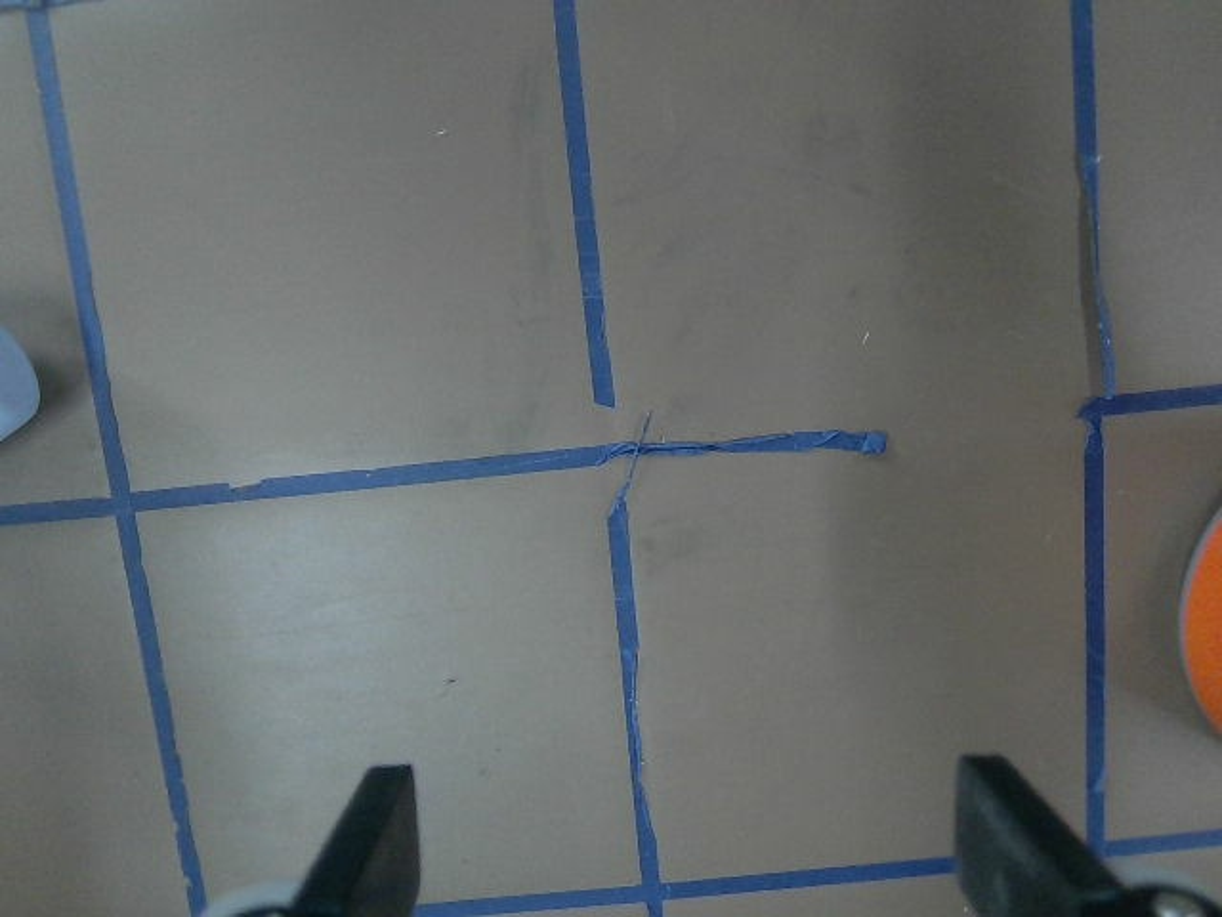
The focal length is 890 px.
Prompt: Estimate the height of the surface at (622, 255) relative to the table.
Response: 0.0 centimetres

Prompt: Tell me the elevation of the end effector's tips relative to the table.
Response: 27.8 centimetres

